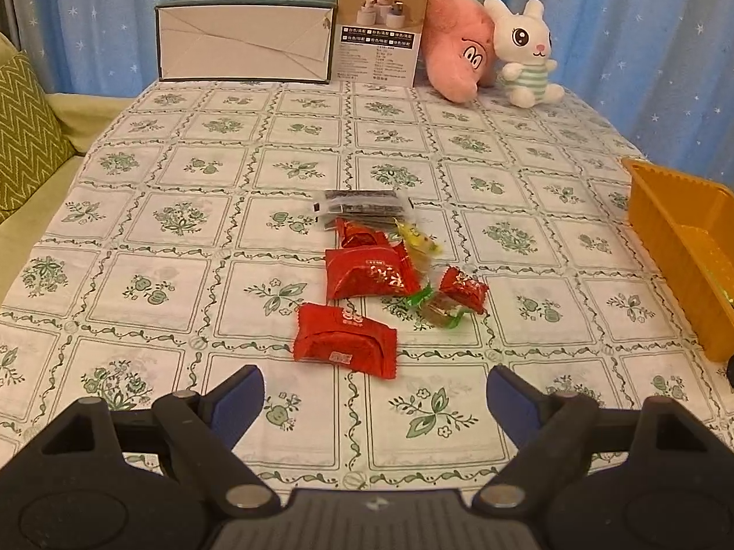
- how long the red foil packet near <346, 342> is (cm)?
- around 6.4 centimeters
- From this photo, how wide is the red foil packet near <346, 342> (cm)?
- My estimate is 3.3 centimeters.
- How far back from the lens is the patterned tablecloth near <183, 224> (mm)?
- About 351 millimeters from the camera.
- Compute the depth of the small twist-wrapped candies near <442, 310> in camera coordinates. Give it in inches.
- 11.9 inches, roughly.
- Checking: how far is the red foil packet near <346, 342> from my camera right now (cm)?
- It's 26.1 centimeters away.
